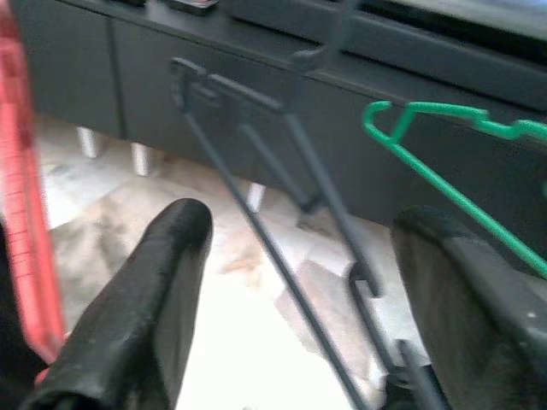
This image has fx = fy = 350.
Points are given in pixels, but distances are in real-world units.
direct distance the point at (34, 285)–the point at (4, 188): 73 millimetres
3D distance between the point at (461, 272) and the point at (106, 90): 967 millimetres
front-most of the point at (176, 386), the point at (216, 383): The point at (176, 386)
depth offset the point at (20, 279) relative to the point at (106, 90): -673 millimetres
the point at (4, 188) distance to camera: 219 millimetres
